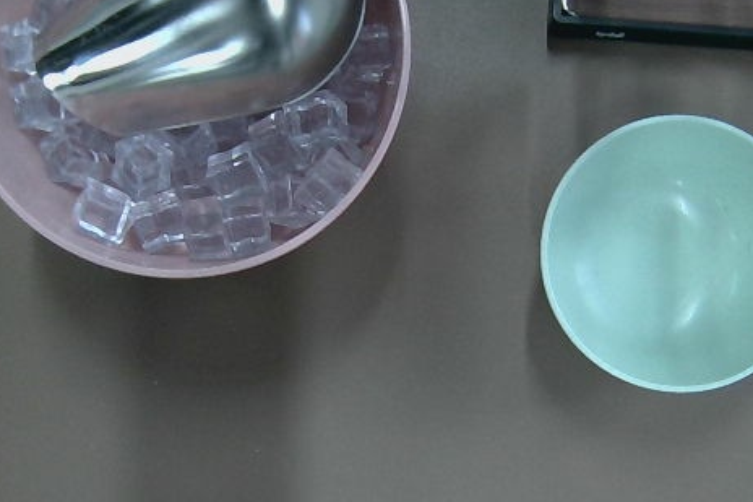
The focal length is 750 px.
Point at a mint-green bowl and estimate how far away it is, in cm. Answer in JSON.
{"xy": [680, 246], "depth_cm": 41.8}
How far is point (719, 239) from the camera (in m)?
0.413
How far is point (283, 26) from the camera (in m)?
0.311
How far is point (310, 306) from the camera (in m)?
0.419
